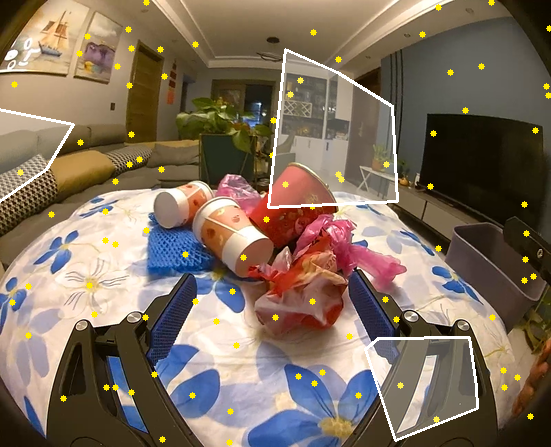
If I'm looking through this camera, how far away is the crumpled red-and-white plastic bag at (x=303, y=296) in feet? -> 0.4 feet
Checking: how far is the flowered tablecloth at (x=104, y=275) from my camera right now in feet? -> 0.6 feet
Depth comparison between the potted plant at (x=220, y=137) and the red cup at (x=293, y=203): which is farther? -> the potted plant
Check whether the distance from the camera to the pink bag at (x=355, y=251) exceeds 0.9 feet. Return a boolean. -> false
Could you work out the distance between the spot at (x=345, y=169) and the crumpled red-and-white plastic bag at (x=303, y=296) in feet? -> 15.2 feet
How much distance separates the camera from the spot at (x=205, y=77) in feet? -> 13.3 feet
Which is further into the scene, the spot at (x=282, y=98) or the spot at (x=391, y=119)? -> the spot at (x=282, y=98)
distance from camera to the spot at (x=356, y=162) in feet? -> 12.6 feet
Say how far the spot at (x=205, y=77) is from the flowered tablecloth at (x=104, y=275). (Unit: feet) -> 17.8 feet
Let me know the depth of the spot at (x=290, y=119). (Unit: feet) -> 15.0 feet
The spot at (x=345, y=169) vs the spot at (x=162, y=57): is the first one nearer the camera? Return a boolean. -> false
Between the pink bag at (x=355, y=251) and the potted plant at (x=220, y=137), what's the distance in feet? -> 1.6 feet
